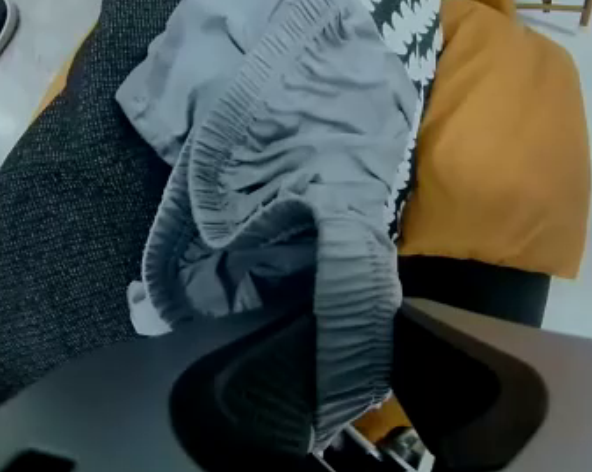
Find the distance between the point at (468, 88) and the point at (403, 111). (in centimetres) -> Around 16.5 centimetres, point to point.
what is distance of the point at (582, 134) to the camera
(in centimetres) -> About 29.2 centimetres from the camera.
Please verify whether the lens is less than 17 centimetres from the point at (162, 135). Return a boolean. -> true
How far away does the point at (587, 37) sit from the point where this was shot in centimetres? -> The camera is 34.1 centimetres from the point at (587, 37).
